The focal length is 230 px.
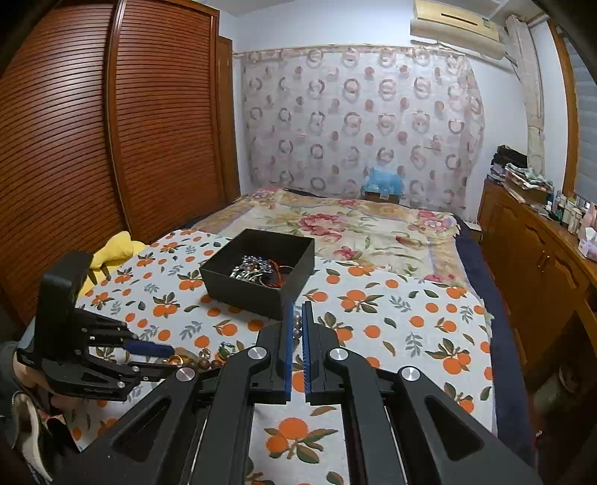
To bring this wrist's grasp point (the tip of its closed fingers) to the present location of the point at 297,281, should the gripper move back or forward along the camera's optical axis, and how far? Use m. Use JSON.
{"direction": "forward", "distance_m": 0.179}

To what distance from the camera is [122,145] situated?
691 mm

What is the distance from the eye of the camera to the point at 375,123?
1.709 m

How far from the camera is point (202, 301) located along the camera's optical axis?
1.066 ft

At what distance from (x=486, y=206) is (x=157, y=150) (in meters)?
2.445

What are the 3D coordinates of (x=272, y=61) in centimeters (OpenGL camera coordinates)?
(-24.4, 185.0, -165.7)

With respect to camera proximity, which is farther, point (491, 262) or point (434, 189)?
point (434, 189)

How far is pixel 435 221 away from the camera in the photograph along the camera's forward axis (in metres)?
1.176

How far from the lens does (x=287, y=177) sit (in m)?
2.252

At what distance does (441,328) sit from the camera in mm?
254

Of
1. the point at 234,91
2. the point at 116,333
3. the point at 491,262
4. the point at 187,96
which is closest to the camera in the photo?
the point at 116,333

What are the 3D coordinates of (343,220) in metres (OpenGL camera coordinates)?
(0.250, 0.170, -1.236)

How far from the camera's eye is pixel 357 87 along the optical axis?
1.586 m

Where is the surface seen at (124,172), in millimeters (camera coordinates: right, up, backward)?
(-747, 345, -745)

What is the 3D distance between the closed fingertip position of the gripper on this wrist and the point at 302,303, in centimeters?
18.8

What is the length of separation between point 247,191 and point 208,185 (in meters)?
1.196

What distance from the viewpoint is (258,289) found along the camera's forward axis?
27.1 centimetres

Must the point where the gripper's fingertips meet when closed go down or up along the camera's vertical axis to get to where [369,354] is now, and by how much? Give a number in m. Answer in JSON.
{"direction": "down", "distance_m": 0.082}

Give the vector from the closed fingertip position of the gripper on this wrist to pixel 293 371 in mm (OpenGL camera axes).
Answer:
(-5, -93, -98)

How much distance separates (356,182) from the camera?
6.698 feet

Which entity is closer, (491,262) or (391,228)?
(391,228)

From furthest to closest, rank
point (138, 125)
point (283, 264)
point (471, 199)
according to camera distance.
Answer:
point (471, 199)
point (138, 125)
point (283, 264)

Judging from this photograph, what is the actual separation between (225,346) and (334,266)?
0.713 feet

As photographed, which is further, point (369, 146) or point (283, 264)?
point (369, 146)

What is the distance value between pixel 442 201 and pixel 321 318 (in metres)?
2.006

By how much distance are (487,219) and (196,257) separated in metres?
2.171

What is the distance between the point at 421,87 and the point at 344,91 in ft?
2.297
